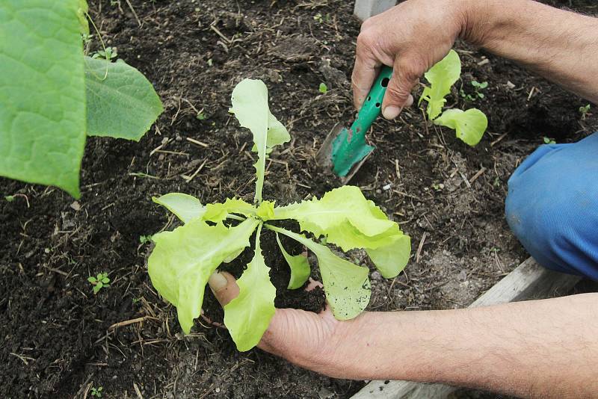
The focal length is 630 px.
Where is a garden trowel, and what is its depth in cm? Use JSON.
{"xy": [353, 137], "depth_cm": 80.5}
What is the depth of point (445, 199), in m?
0.88
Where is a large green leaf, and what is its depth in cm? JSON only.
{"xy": [251, 303], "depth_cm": 60.0}
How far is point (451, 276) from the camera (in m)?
0.84
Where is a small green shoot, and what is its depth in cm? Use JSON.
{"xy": [437, 100], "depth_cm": 88.9}
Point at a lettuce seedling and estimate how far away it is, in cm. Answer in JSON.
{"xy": [231, 238], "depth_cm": 63.9}
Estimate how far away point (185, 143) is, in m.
0.84
